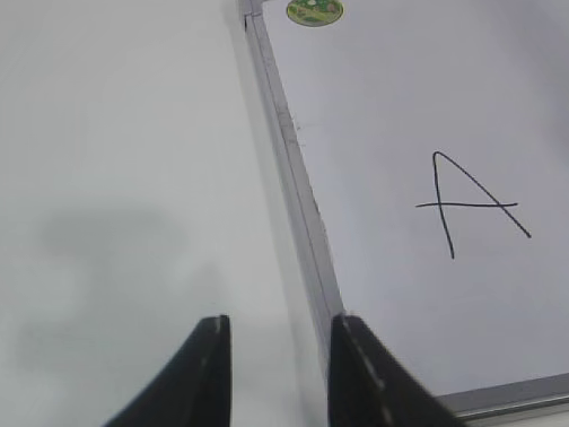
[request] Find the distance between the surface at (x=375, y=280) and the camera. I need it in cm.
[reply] 36.3 cm
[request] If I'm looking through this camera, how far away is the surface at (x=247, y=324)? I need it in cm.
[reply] 35.1 cm
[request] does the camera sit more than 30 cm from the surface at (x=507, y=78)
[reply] Yes
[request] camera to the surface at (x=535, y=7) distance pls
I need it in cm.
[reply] 55.0 cm
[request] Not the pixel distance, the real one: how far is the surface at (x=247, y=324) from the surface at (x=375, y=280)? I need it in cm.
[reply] 8.7 cm
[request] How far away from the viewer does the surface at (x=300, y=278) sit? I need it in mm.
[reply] 371 mm
